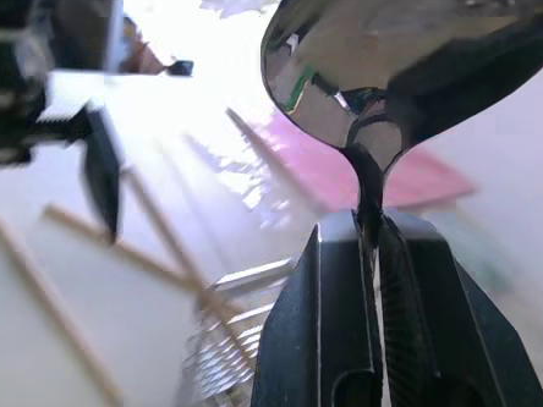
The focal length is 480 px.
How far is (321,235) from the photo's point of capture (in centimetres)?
8.6

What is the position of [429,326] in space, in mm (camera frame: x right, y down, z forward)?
(21, 16, 63)

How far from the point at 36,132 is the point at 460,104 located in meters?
0.24

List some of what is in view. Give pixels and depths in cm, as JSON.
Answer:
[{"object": "metal spoon", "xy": [433, 22], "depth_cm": 9.3}]

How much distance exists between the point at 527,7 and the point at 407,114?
31 mm

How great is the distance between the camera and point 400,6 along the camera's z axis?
0.09 meters

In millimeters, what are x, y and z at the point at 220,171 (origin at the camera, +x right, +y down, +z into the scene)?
(-67, -42, 646)

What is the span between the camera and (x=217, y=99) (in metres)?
0.83

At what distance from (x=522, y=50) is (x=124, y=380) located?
354mm

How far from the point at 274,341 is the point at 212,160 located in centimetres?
60.9

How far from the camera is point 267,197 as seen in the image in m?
0.62

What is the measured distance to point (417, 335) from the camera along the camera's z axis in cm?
6.3

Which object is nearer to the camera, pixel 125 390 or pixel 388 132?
pixel 388 132

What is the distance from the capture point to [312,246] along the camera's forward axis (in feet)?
0.27

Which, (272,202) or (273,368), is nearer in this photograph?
(273,368)

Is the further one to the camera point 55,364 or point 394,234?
point 55,364

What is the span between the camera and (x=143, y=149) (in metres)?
0.65

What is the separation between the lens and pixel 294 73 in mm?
98
